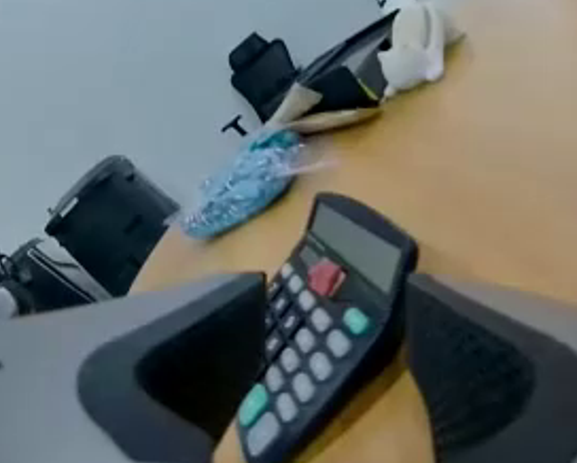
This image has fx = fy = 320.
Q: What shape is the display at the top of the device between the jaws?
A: Rectangular
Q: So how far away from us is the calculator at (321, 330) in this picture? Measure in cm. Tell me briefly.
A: Depth: 18.8 cm.
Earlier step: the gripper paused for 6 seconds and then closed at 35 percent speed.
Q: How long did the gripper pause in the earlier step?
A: 6 seconds
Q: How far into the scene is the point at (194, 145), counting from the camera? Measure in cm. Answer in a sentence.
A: The depth is 222.0 cm.
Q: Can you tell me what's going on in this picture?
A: A gripper's two jaws are on either side of a dark calculator over a wooden-looking table, with a blue item in clear plastic, other clutter and black chairs beyond.
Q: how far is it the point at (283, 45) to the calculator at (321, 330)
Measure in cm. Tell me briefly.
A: approx 224.3 cm
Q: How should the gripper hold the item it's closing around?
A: Gently by its sides, avoiding the keys
